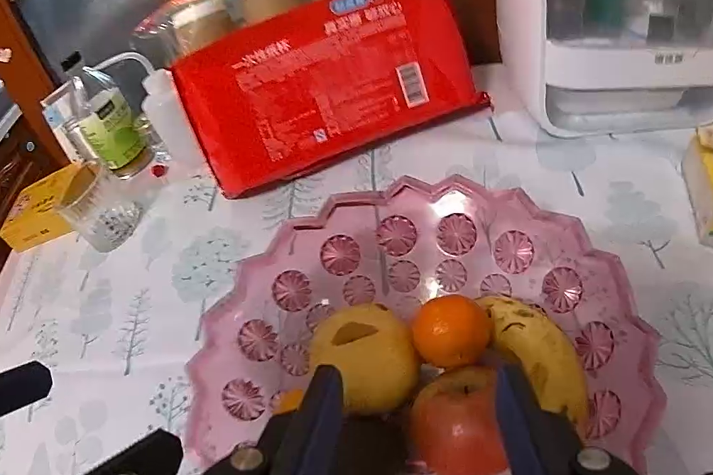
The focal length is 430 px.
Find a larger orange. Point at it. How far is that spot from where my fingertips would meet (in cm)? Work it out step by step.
Where the fingertips would meet: at (421, 381), depth ≈ 12.9 cm
Larger orange: at (449, 326), depth ≈ 24.0 cm
Forward = object depth − fingertip depth = 24.0 − 12.9 = 11.1 cm
Right of the fingertips ≈ 1.7 cm
Down from the fingertips ≈ 0.0 cm
Straight-line distance = √(forward² + right² + down²) = √(11.1² + 1.7² + 0.0²) = 11.2 cm
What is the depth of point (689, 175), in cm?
34.2
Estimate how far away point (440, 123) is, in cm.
45.2
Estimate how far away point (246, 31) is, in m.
0.33
